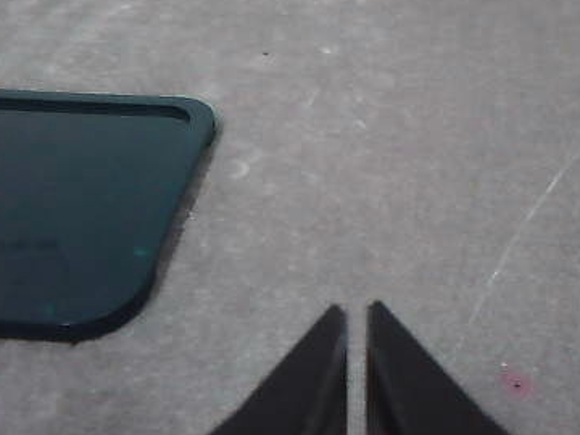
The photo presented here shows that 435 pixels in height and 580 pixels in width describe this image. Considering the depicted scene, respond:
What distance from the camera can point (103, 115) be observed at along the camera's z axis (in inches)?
15.34

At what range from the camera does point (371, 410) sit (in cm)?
11.6

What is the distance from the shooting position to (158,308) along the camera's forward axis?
11.29 inches

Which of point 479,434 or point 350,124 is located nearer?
point 479,434

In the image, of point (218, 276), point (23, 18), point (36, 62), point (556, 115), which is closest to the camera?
point (218, 276)

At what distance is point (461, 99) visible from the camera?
0.41 m

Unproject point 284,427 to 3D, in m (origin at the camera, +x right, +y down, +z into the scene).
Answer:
(0.000, 0.024, 0.086)

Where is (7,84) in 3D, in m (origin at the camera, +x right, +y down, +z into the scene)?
(-0.159, -0.076, 0.424)

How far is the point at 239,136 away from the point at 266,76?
0.218 feet

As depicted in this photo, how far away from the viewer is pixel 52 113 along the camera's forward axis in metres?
0.39

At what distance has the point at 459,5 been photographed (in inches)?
20.11

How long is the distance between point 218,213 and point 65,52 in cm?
19.3

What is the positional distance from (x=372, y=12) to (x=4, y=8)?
0.25 m

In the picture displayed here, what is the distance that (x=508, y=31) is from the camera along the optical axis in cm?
47.5

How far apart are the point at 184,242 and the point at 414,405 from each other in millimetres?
235

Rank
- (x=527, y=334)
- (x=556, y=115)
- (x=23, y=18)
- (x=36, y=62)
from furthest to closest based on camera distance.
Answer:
(x=23, y=18)
(x=36, y=62)
(x=556, y=115)
(x=527, y=334)

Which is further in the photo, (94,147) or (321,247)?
(94,147)

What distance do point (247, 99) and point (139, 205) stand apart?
0.11m

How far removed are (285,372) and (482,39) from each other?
0.41 m

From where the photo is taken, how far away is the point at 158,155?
36.0 cm

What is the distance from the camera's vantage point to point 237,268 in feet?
0.99

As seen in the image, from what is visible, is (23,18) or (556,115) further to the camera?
(23,18)

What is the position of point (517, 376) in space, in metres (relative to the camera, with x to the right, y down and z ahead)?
(0.080, 0.056, 0.257)
